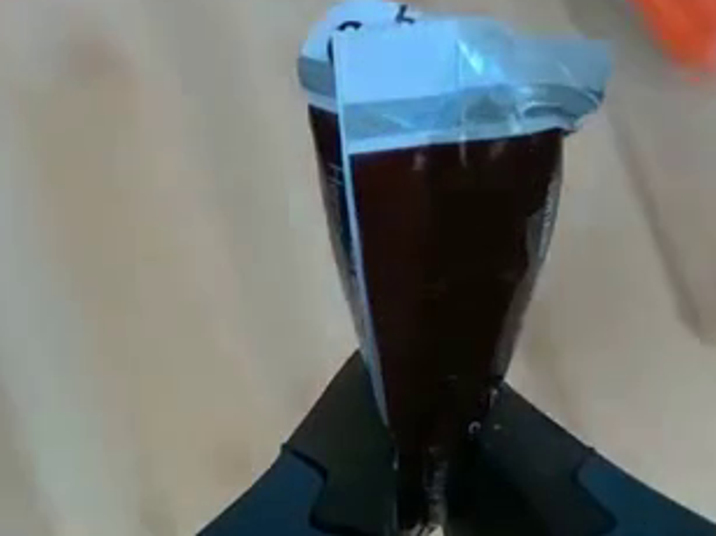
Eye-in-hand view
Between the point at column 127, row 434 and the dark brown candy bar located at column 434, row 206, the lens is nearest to the dark brown candy bar located at column 434, row 206.
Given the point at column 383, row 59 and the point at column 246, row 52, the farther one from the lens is the point at column 246, row 52.
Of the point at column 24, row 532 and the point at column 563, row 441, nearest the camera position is the point at column 563, row 441.
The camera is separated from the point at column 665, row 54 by 0.189 m.
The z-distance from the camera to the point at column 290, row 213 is 0.227 m.
